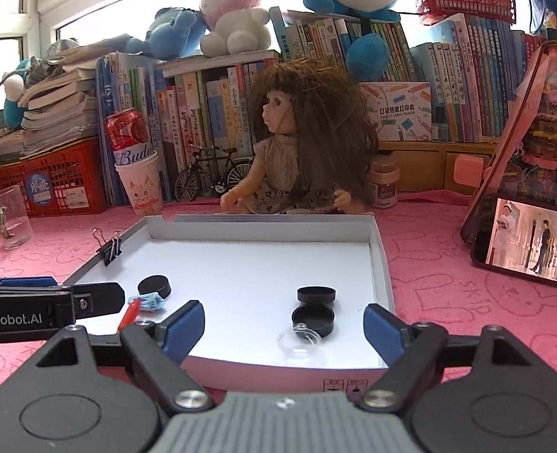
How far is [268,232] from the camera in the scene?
392 millimetres

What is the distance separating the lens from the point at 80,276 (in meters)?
0.295

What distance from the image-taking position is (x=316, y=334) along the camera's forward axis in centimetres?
23.7

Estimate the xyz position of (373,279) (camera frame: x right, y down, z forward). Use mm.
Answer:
(92, 51, 302)

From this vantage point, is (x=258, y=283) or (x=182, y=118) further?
(x=182, y=118)

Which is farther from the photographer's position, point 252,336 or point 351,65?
point 351,65

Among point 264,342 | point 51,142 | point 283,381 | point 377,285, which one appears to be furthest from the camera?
point 51,142

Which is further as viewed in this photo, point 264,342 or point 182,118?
point 182,118

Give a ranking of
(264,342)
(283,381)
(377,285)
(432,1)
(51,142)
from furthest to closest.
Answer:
(51,142)
(432,1)
(377,285)
(264,342)
(283,381)

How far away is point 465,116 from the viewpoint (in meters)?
0.455

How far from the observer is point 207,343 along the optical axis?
0.800ft

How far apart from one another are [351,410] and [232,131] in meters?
0.556

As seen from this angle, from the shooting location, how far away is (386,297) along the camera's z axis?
0.774ft

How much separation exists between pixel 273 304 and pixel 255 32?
1.546ft

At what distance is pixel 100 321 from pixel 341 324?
0.223m

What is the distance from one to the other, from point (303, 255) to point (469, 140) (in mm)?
367

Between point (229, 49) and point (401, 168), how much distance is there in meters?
0.361

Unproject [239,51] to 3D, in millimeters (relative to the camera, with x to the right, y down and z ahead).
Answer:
(-69, -302, 501)

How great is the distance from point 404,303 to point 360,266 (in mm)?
71

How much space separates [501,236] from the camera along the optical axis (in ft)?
0.934

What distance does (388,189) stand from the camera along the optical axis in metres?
0.457

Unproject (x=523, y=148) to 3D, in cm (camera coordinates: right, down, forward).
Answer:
(26.2, -8.4, 26.7)

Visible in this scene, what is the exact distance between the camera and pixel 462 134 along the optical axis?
466 mm
